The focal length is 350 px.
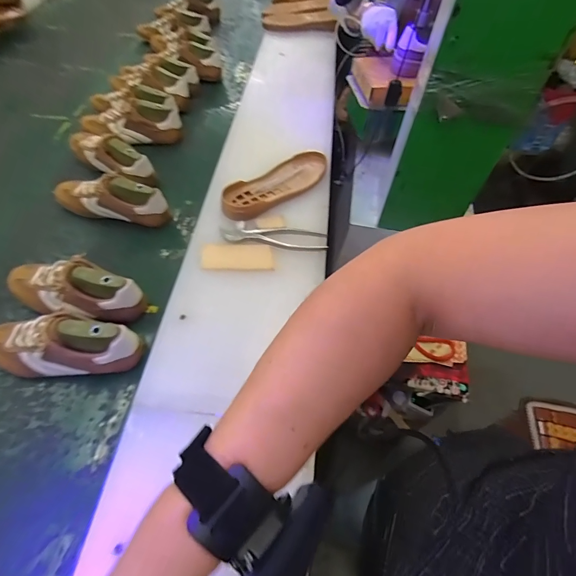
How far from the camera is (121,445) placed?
44.1 cm

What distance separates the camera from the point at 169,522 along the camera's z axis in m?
0.164

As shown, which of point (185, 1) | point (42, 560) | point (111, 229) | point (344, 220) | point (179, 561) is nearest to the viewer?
point (179, 561)

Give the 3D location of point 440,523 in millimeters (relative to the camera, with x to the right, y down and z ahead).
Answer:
(146, 225, 339)

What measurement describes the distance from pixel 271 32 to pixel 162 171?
2.297 feet

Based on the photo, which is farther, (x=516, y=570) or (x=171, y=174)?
(x=171, y=174)

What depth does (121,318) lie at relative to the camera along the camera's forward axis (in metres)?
0.594

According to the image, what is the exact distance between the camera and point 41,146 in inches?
34.21

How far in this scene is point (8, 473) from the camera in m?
0.466

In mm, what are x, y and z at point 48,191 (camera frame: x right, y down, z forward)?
(-547, -220, 809)

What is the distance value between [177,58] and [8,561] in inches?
46.12

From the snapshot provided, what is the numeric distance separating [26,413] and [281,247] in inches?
18.24

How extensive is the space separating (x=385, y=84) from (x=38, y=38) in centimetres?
119.8

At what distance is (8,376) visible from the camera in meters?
0.539

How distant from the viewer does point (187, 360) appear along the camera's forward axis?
51.2 centimetres

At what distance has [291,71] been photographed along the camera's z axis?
3.436ft

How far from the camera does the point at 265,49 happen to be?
1151mm

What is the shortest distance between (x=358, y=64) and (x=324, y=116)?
0.462 feet

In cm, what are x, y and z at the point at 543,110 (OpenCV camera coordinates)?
(41.1, -28.6, 57.0)

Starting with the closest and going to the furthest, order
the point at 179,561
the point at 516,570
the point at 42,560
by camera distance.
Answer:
1. the point at 179,561
2. the point at 516,570
3. the point at 42,560

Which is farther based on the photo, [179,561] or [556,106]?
[556,106]

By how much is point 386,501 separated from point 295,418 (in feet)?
1.383

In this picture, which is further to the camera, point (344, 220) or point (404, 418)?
point (344, 220)
